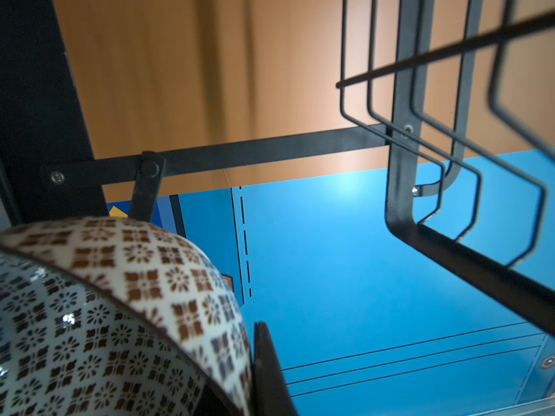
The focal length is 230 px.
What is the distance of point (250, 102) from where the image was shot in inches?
9.87

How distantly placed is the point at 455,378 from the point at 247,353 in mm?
666

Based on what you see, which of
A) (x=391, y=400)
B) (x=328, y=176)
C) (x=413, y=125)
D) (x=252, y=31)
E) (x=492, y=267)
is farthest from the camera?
(x=391, y=400)

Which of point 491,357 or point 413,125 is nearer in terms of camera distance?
point 413,125

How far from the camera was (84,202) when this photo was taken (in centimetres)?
11.1

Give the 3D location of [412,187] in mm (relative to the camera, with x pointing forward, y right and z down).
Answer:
(150, 80, -12)

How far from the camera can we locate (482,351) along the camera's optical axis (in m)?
0.52

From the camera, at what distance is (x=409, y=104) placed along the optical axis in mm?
135

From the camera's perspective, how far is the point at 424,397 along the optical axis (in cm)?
54.2

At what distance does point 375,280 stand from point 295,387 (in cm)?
24.2

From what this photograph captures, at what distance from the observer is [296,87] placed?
0.26 m

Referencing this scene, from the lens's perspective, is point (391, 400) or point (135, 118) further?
point (391, 400)

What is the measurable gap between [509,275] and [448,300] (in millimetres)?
418

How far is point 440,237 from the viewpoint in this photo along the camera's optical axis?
13.6 cm

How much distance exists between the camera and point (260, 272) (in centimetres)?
33.8

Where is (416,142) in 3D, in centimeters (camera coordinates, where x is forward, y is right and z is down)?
(14.1, 7.8, -3.5)

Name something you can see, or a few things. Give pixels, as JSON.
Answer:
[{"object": "brown-patterned bowl", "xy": [69, 324]}]

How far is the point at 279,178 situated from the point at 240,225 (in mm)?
77
